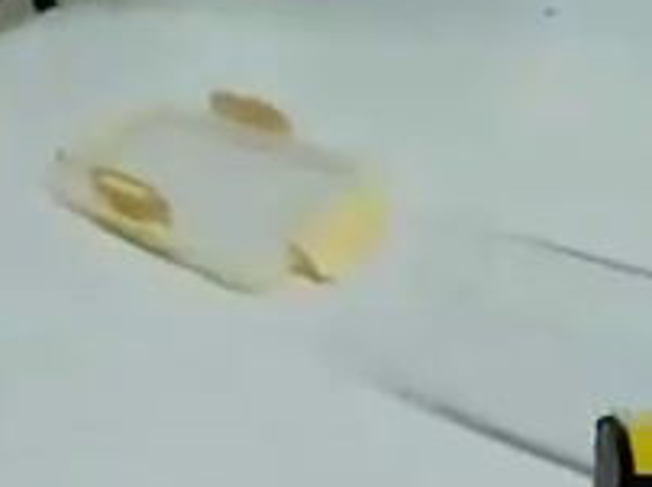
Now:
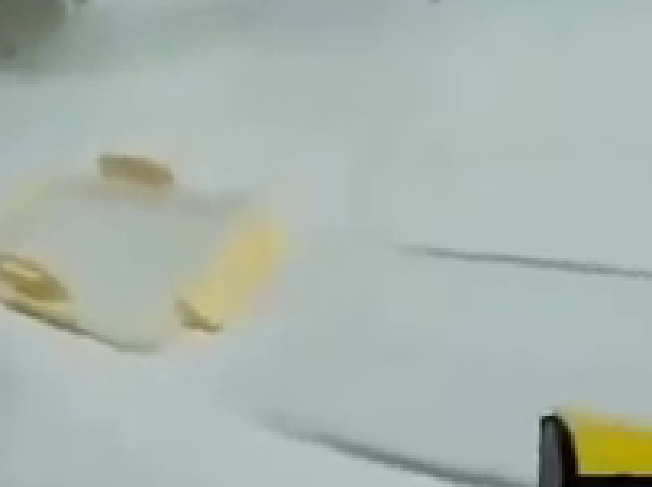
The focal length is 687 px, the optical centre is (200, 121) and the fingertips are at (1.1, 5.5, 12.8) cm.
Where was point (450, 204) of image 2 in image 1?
[559, 202]
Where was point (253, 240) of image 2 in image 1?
[362, 201]
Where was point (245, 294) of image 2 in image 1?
[356, 252]
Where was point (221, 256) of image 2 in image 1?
[336, 210]
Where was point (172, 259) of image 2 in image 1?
[286, 205]
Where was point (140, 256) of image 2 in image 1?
[251, 196]
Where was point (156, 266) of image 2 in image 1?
[268, 208]
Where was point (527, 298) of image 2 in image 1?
[630, 302]
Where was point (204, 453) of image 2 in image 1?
[306, 402]
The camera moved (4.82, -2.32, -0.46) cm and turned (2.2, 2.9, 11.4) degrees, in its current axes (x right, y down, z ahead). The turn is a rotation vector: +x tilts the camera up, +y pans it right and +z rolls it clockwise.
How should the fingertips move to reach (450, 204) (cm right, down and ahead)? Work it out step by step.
In image 1: (559, 202)
Lens distortion: too large to triangulate
Estimated depth ≈ 32.7 cm
Right of the camera ≈ 12.5 cm
Down from the camera ≈ 4.2 cm
From the fingertips = (right, down, depth) - fingertips = (12.5, 4.2, 32.7) - (1.1, 5.5, 12.8) = (11.4, -1.3, 19.9) cm
Is that point where the fingertips would close? no
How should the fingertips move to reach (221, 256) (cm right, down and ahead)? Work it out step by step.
In image 1: (336, 210)
Lens distortion: small
With the camera's turn undone = (336, 210) rotated by (-2.2, -2.9, -11.4) degrees = (318, 211)
Shift in x = 318 - 221 = 97 px
Pixels from centre = 318 - 200 = 118 px
Depth = (focal length · move right - pixels from centre · move ahead) / shift = (687 · 4.82 - 118 · (-0.46)) / 97 = (3311.34 - (-54.28)) / 97 = 3365.62 / 97 = 34.7 cm
Right of the camera = (x - centre x) · depth / focal length = (221 - 200) · 34.7 / 687 = 1.1 cm
Down from the camera = (y - centre y) · depth / focal length = (256 - 121) · 34.7 / 687 = 6.8 cm
From the fingertips = (right, down, depth) - fingertips = (1.1, 6.8, 34.7) - (1.1, 5.5, 12.8) = (0.0, 1.3, 21.9) cm
Is that point where the fingertips would close? no
